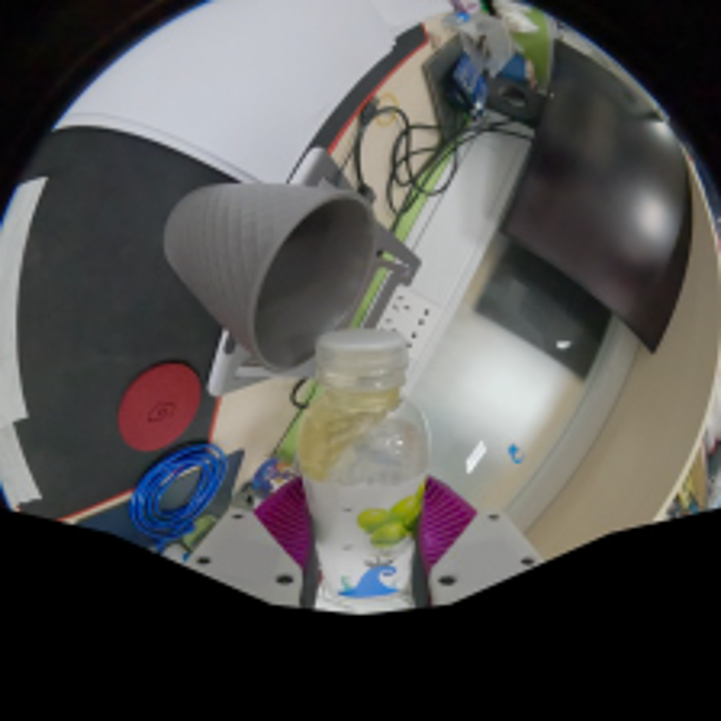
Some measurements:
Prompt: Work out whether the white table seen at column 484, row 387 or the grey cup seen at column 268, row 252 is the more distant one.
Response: Depth comparison of the white table seen at column 484, row 387 and the grey cup seen at column 268, row 252: the farther is the white table.

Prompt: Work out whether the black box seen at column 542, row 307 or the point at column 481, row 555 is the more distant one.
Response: Depth comparison of the black box seen at column 542, row 307 and the point at column 481, row 555: the farther is the black box seen at column 542, row 307.

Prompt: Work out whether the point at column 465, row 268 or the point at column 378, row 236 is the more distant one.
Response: Depth comparison of the point at column 465, row 268 and the point at column 378, row 236: the farther is the point at column 465, row 268.

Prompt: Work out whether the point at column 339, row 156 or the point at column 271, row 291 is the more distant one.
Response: Depth comparison of the point at column 339, row 156 and the point at column 271, row 291: the farther is the point at column 339, row 156.

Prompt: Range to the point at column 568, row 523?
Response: In camera coordinates, the point at column 568, row 523 has a depth of 27.1 cm.

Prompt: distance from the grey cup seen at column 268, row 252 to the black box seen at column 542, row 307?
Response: Taking depth into account, the grey cup seen at column 268, row 252 and the black box seen at column 542, row 307 are 41.6 cm apart.

